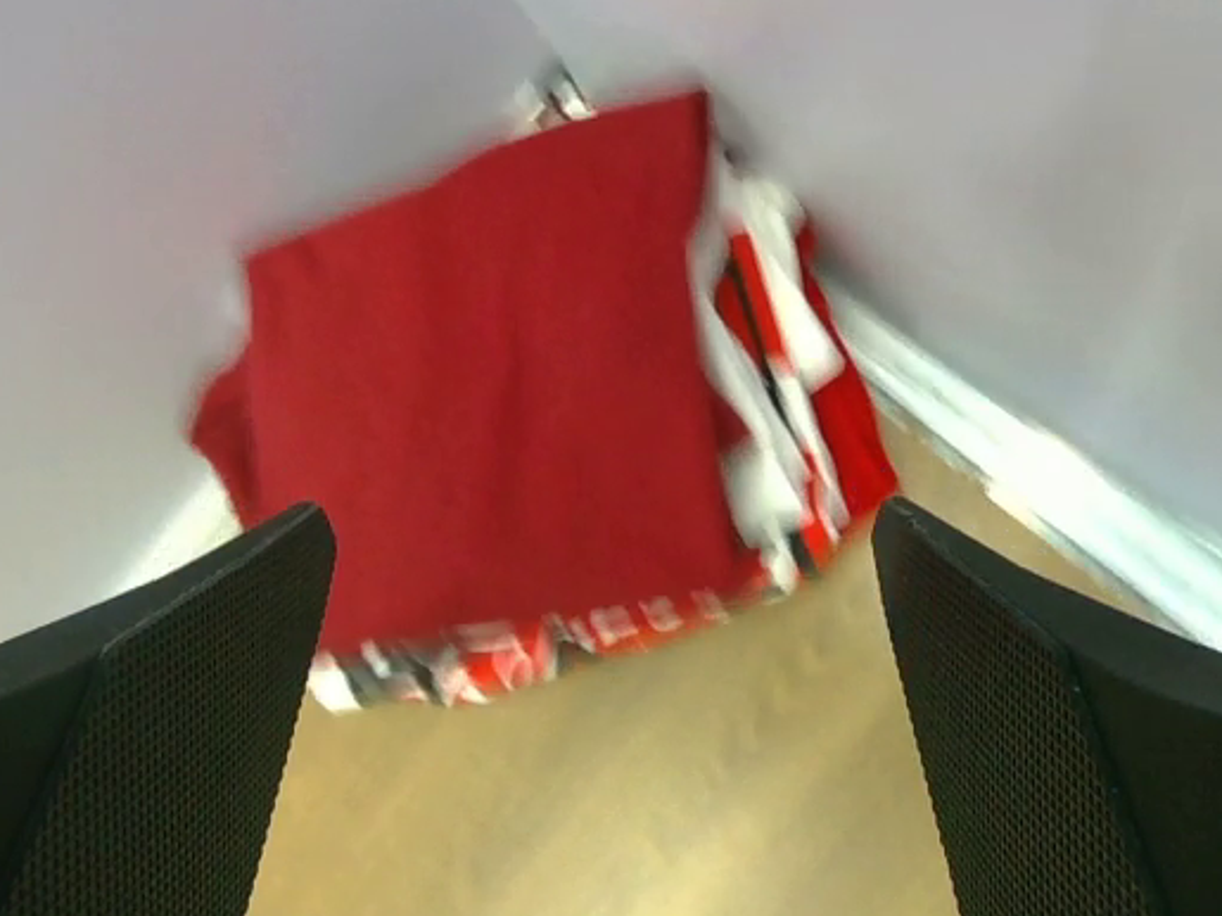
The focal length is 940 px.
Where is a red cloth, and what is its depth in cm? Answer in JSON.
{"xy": [468, 371], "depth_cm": 40.4}
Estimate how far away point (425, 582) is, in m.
0.392
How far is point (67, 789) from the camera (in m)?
0.082
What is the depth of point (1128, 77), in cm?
17.8
